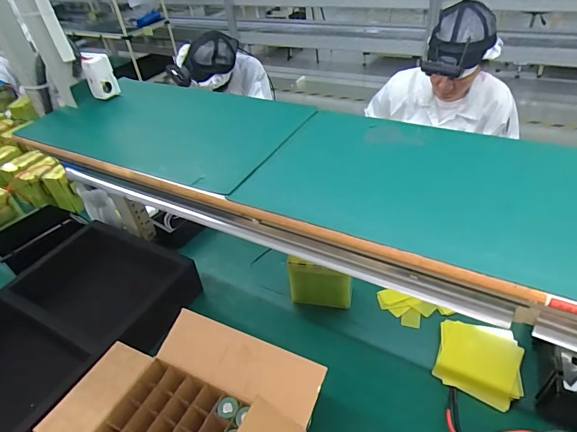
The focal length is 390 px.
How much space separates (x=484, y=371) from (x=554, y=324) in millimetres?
364

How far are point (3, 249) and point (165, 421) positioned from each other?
81.0 cm

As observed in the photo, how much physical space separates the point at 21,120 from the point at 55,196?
75.8cm

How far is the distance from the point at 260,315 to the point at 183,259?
22.4cm

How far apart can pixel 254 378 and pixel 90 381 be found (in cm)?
28.7

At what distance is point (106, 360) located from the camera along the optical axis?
2.240 ft

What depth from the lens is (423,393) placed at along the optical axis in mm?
719

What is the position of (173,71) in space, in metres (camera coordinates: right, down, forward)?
(-0.394, -0.496, 1.317)

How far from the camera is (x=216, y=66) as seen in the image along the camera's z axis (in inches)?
50.31

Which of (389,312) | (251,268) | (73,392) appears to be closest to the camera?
(73,392)

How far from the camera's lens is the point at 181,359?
2.195 feet

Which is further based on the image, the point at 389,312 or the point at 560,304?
the point at 389,312

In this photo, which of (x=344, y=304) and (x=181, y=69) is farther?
(x=181, y=69)

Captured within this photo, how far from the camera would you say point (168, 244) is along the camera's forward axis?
1139 mm

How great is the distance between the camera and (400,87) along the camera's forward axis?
4.048ft

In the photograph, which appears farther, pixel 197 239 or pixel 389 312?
pixel 197 239

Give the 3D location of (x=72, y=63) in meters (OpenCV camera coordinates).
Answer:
(-0.454, -0.322, 0.810)

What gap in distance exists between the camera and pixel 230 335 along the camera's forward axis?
0.66 metres

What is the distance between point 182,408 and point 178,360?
0.258 feet

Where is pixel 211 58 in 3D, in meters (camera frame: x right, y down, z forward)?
(-0.263, -0.541, 1.322)

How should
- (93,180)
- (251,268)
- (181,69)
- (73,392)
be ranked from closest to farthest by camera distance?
(73,392) → (93,180) → (251,268) → (181,69)

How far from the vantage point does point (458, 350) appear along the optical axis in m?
0.77

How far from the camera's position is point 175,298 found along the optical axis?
0.87 meters
